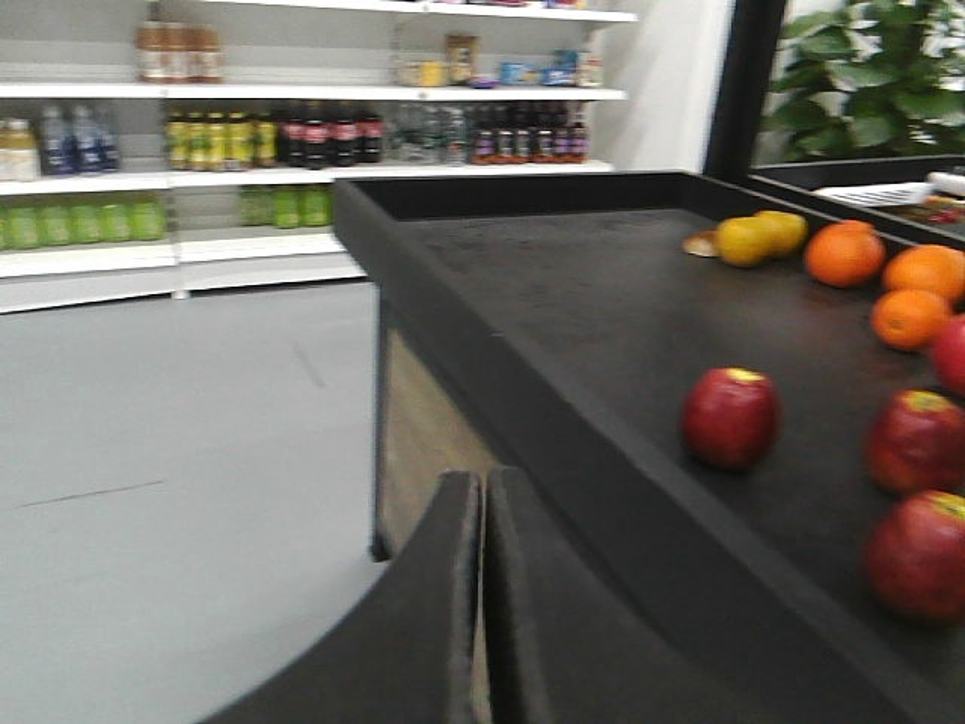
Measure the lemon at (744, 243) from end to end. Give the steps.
Real size ≈ 7.3 cm
Endpoints: (744, 217), (744, 266)
Size in pixels = 266 − 217 = 49 px
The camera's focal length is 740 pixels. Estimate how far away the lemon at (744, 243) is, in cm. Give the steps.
Distance from the camera = focal length × real size / size in pixels = 740 × 7.3 / 49 = 110.2 cm
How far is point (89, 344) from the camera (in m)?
2.298
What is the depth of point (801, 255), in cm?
121.7
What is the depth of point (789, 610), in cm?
38.4
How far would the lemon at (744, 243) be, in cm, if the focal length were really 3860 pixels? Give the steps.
Distance from the camera = focal length × real size / size in pixels = 3860 × 7.3 / 49 = 575.1 cm
